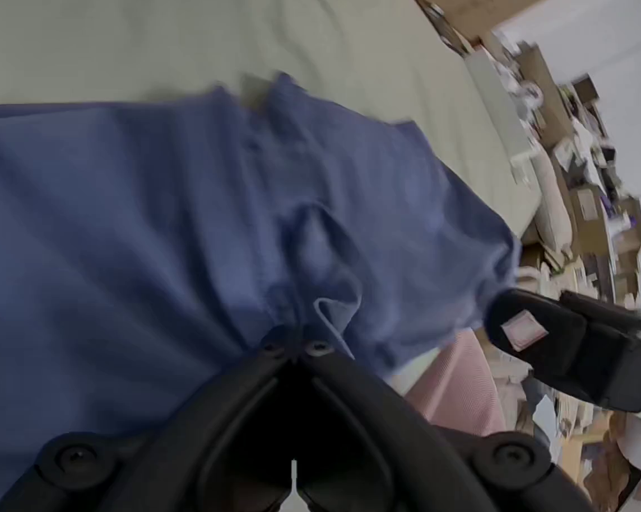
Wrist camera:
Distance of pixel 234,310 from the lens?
Roughly 12.6cm from the viewpoint.

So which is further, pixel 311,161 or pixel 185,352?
It would be pixel 311,161.

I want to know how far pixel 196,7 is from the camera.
Depth: 14.6cm.

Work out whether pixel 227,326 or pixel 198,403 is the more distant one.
Pixel 227,326 is further away.

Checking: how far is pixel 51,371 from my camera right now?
I'd say 8.1cm.

